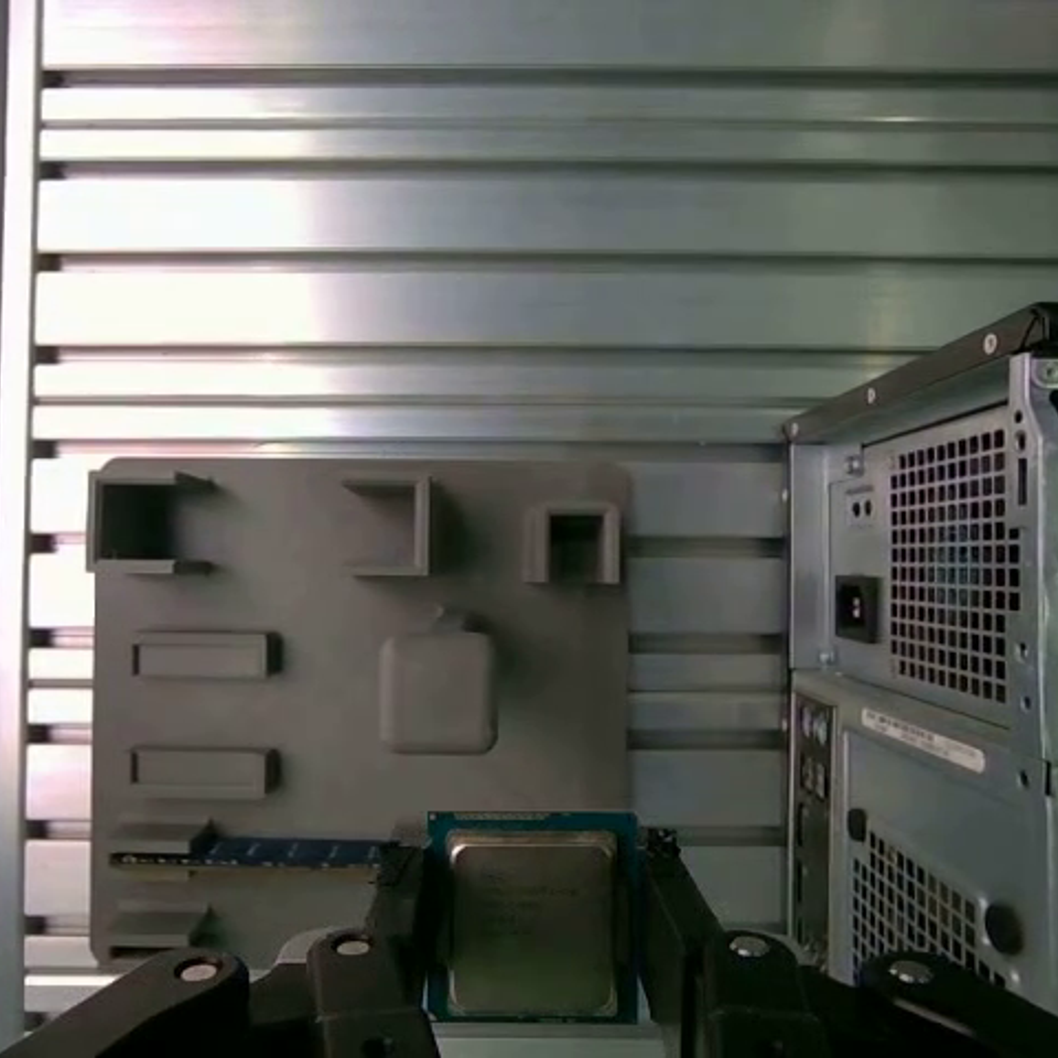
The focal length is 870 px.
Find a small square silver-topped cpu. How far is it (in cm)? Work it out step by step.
Position in the image: (534, 915)
Opposite edges: (534, 832), (534, 1015)
Span in pixels = 1015 − 832 = 183 px
Physical span ≈ 3.2 cm
Depth = focal length × physical span / span in pixels = 870 × 3.2 / 183 = 15.2 cm
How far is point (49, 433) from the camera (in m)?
0.367
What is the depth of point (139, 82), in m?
0.372
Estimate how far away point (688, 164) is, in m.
0.367
